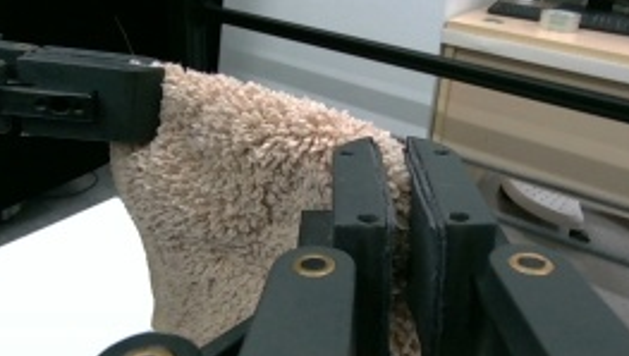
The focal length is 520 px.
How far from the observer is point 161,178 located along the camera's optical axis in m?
0.164

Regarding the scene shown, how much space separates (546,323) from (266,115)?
101mm

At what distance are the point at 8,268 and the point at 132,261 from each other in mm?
130

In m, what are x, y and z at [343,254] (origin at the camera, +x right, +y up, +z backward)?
(0.004, -0.010, -0.072)

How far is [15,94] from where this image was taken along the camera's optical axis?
149 mm

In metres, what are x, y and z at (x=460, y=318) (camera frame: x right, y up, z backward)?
(0.023, -0.022, -0.080)

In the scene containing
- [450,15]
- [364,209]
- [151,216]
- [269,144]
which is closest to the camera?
[364,209]

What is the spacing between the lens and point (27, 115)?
0.153m

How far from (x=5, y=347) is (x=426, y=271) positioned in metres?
0.535

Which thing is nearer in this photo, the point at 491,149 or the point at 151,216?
the point at 151,216

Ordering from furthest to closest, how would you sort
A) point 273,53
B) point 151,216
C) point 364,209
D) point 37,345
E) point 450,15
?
point 273,53
point 450,15
point 37,345
point 151,216
point 364,209

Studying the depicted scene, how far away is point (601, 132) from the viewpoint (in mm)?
1274

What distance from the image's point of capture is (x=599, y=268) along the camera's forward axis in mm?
1626

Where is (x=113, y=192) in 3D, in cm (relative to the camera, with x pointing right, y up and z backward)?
(-72.1, -4.9, -192.3)

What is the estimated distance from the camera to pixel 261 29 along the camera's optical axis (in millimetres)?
1411

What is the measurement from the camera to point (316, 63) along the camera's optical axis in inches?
67.23

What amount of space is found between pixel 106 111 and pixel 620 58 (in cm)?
129.8

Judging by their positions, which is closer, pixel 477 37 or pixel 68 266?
pixel 68 266

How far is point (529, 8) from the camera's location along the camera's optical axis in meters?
1.480

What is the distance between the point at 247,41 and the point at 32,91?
1.774 m

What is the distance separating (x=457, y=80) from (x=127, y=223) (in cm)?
74.3

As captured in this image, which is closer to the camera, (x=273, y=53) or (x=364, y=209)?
(x=364, y=209)

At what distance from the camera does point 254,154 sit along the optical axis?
0.142m
